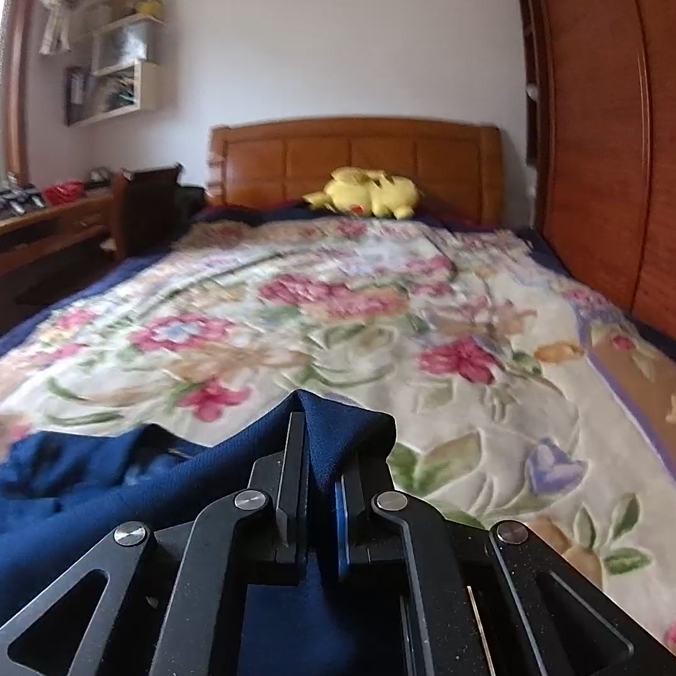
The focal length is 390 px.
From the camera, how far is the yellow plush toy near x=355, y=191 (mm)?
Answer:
I'd say 1554 mm.
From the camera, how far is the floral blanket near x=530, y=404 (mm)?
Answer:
I'd say 456 mm.
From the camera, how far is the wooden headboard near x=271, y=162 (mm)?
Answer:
I'd say 1772 mm.
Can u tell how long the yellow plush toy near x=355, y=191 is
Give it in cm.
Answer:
Approximately 39.5 cm.
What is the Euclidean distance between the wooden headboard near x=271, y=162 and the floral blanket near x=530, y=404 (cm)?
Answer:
Approximately 167.7 cm.
